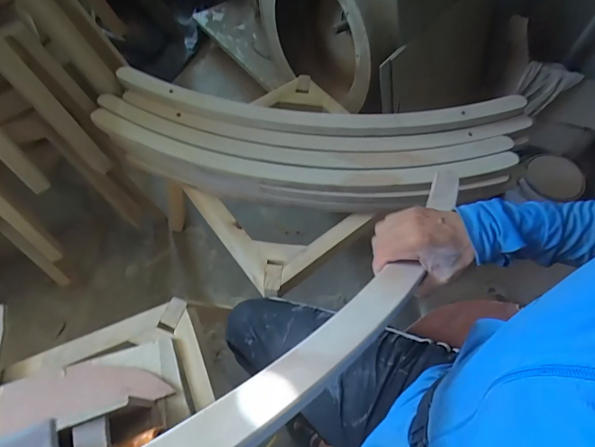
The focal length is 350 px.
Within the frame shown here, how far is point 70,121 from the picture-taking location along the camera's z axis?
739mm

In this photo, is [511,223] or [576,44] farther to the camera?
[576,44]

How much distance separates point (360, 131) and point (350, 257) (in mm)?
445

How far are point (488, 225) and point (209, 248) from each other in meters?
0.892

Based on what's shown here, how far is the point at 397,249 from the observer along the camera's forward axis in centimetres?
40.7

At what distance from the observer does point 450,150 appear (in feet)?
2.454

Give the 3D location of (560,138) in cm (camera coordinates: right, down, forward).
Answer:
(85.1, -27.5, 114.8)

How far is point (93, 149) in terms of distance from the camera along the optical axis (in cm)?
78.9

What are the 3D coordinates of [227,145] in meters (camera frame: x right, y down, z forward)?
(-0.142, -0.158, 0.717)

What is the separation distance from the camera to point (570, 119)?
3.694 ft

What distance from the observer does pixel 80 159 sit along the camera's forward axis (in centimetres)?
82.7

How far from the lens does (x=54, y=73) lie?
2.311ft

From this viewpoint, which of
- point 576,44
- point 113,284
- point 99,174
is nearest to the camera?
point 99,174

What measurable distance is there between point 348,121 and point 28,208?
2.343 feet

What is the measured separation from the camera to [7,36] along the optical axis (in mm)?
614

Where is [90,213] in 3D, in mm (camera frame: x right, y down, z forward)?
(-664, -31, 1137)

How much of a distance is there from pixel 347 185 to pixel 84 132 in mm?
577

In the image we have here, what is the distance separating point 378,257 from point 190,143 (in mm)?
480

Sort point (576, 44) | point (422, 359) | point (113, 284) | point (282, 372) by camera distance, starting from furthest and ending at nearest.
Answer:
1. point (576, 44)
2. point (113, 284)
3. point (422, 359)
4. point (282, 372)

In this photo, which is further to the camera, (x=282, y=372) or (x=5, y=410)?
(x=5, y=410)

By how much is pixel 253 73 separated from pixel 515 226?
119.6 centimetres

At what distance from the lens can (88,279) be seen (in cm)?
108.1
